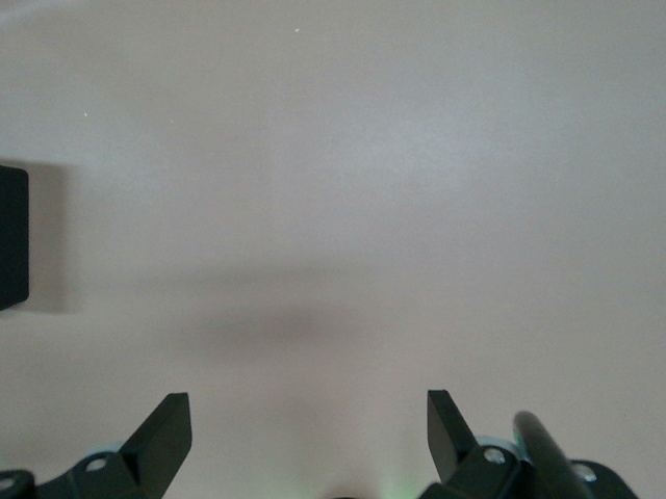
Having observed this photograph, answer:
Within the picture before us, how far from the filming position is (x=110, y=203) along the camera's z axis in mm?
664

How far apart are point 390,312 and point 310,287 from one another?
0.452 ft

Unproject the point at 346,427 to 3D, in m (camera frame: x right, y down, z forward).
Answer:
(0.018, 0.305, 0.693)

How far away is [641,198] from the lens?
61.7 cm

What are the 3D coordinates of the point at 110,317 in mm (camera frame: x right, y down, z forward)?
(-388, 115, 691)

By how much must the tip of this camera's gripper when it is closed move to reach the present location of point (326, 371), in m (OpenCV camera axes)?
(-0.005, 0.144, 0.518)

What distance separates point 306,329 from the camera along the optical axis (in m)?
0.67

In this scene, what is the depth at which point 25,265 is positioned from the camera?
2.190 feet

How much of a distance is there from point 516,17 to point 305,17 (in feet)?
1.04

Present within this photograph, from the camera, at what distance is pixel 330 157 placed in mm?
636

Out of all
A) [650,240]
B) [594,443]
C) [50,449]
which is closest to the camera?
[650,240]

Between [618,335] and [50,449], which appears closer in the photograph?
[618,335]

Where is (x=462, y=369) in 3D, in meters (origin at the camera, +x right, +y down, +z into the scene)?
(0.211, 0.197, 0.668)

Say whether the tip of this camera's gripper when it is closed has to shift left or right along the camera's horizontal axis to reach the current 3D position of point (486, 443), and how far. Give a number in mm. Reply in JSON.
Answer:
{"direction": "right", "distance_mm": 61}

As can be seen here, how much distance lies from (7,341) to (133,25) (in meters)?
0.58

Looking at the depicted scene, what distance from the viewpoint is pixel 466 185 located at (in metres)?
0.63

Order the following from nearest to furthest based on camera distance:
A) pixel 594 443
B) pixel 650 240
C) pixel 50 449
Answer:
pixel 650 240 < pixel 594 443 < pixel 50 449

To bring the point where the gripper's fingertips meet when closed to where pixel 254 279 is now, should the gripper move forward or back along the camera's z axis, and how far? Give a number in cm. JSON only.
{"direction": "forward", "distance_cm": 50.4}

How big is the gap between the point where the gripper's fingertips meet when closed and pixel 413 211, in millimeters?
510

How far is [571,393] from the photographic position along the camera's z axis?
664mm

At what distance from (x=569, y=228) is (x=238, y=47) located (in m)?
0.59

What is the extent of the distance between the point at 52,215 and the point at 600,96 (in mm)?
897

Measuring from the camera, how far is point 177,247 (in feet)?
2.19

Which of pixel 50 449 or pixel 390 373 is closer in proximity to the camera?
pixel 390 373

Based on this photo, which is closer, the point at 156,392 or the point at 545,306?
the point at 545,306

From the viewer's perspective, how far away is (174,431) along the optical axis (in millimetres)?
141

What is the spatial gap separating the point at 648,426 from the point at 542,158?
1.581 feet
